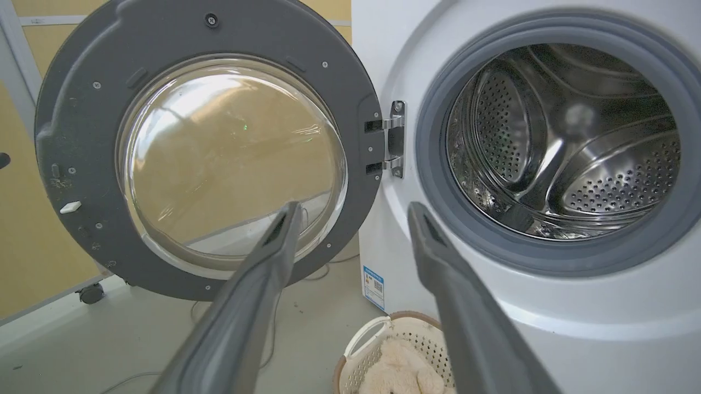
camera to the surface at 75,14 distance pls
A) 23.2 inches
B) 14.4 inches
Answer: A
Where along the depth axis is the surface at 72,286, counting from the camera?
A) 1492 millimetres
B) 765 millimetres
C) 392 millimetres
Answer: B
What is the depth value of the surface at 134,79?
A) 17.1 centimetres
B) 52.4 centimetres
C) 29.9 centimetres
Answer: C
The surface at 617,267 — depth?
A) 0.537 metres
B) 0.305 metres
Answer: B
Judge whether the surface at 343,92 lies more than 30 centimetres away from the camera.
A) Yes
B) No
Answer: A
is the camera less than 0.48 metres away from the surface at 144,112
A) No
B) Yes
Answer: B
